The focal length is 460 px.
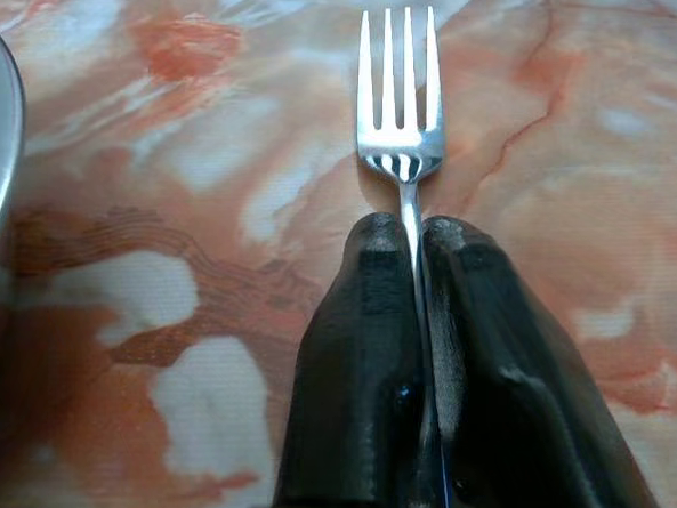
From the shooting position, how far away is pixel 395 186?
0.384 feet

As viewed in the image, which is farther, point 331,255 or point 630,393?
point 331,255

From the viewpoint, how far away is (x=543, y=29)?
0.521 feet

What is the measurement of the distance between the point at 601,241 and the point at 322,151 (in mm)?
72

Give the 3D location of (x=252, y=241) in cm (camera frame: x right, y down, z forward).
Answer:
(-2.0, -0.3, 11.0)

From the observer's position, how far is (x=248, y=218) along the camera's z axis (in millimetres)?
114

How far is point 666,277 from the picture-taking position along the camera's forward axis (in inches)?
3.89

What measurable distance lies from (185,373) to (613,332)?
85 mm

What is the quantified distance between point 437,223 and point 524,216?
22 millimetres

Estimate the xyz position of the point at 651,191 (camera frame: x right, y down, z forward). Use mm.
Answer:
(77, -16, 114)

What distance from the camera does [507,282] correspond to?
0.083 meters

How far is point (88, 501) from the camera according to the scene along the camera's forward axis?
8.0cm

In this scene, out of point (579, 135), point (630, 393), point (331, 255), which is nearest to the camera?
point (630, 393)

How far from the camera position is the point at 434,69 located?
136 mm

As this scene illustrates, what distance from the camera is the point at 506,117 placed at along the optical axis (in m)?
0.131

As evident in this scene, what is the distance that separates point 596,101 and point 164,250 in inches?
5.00

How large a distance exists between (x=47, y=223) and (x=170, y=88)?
59 millimetres

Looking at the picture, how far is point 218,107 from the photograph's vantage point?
0.142 m

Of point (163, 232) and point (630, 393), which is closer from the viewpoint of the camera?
point (630, 393)

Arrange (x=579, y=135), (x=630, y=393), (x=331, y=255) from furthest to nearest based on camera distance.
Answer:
(x=579, y=135), (x=331, y=255), (x=630, y=393)

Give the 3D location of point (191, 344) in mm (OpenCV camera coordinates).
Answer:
(-30, 19, 95)

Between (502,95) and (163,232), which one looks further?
(502,95)

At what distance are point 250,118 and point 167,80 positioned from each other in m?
0.037
